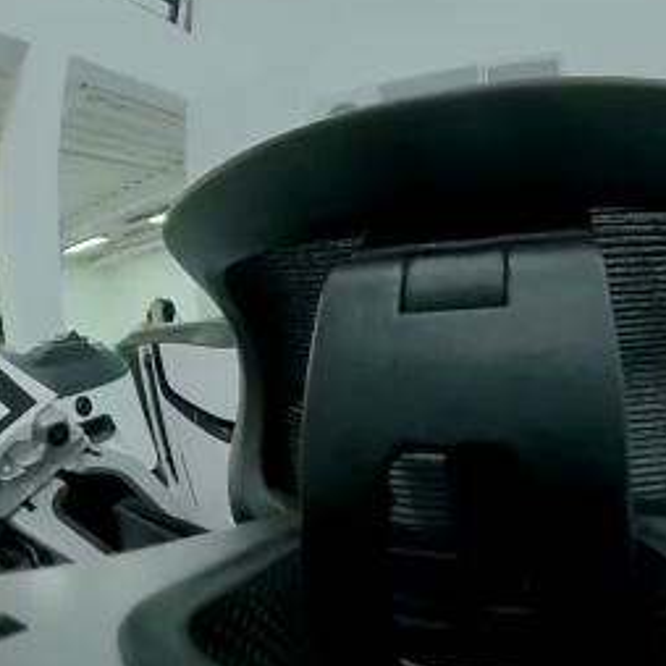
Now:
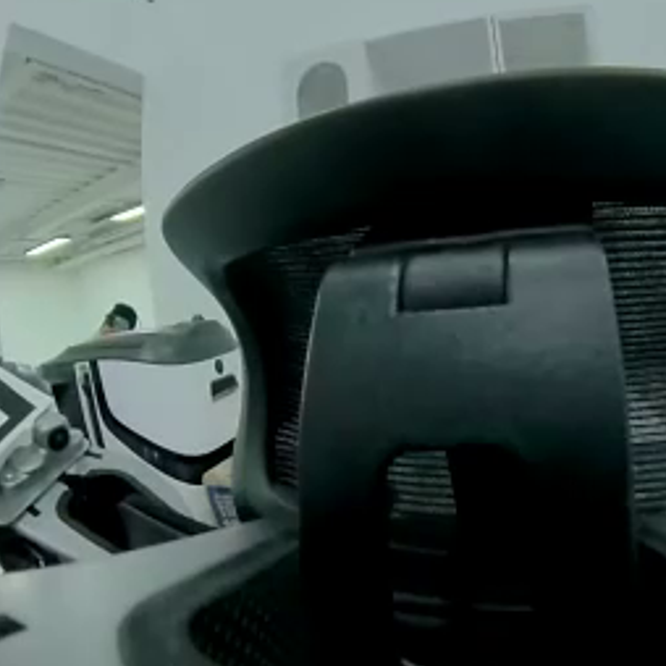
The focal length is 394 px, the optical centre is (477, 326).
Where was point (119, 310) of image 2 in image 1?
[159, 304]
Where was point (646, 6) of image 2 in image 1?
[616, 44]
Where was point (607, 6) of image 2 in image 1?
[580, 47]
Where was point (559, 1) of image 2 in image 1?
[539, 44]
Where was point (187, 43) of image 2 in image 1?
[225, 71]
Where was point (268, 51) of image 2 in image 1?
[298, 83]
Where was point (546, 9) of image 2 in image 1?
[528, 52]
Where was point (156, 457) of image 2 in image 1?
[206, 420]
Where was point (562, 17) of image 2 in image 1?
[541, 59]
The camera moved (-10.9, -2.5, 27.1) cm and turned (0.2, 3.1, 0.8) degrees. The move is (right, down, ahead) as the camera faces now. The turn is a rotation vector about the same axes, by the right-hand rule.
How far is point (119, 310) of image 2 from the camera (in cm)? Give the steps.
Same point in image 1: (159, 304)
Lens distortion: too large to triangulate
Estimated depth ≈ 206.7 cm
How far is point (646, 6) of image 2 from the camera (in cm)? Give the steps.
Same point in image 1: (616, 44)
Lens distortion: too large to triangulate
Estimated depth ≈ 102.2 cm
